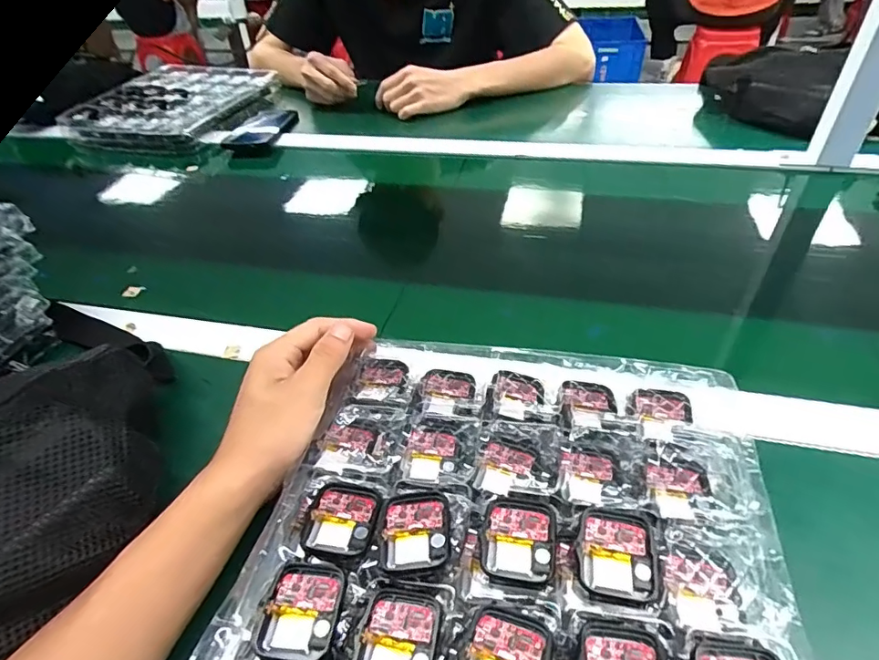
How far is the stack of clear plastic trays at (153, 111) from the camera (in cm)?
92.1
